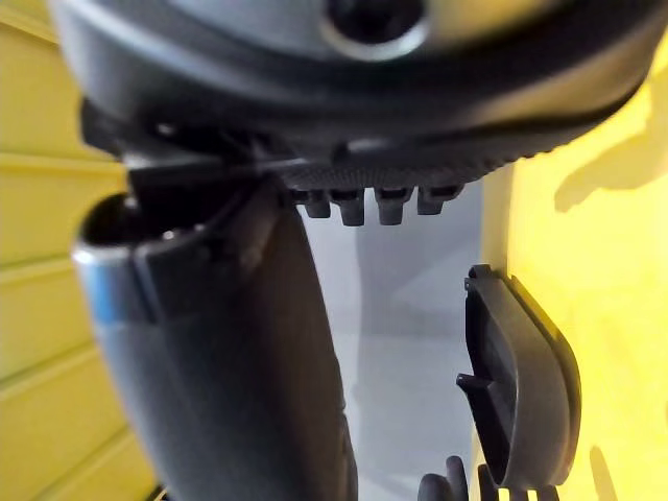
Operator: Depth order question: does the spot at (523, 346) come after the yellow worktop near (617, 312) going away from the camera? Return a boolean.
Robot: true
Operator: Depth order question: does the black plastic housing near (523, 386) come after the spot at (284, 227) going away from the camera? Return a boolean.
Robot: true
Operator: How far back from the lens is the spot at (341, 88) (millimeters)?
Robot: 48
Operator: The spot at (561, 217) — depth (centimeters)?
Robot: 22.7
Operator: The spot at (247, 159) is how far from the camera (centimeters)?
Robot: 5.8
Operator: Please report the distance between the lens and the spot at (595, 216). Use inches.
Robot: 7.3
